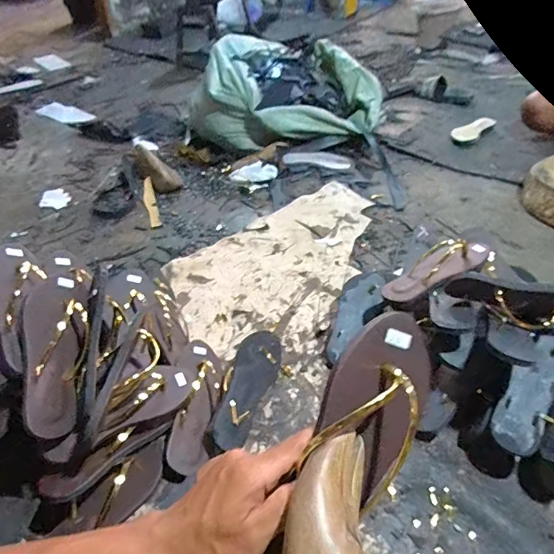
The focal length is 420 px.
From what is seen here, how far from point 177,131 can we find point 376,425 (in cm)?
154.3

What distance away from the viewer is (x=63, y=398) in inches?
22.93

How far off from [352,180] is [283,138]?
0.279 metres

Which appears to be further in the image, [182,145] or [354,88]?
[182,145]

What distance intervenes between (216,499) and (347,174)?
1154mm

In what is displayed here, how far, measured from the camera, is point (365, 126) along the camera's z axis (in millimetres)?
1394

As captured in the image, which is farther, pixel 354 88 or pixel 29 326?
pixel 354 88

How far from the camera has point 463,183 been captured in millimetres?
1278

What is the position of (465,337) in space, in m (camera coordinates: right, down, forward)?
(0.324, 0.104, 0.718)

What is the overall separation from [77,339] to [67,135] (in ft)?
4.251

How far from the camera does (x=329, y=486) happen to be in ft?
0.968

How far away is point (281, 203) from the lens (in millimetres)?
1228

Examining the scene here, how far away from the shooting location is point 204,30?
2.191 metres

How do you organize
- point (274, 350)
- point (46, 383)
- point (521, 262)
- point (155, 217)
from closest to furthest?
point (46, 383) → point (274, 350) → point (521, 262) → point (155, 217)

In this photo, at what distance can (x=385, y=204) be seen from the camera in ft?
3.968

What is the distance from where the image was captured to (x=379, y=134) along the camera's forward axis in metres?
1.498

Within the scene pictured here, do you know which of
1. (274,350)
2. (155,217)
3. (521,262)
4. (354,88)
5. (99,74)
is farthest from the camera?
(99,74)

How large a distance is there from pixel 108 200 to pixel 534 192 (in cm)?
120.7

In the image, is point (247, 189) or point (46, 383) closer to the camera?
point (46, 383)

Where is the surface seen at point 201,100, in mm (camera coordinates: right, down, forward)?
(-277, -651, 1541)

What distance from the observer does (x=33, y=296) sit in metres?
0.613

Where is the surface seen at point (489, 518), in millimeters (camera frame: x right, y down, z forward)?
(311, 353, 612)

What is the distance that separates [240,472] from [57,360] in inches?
15.29
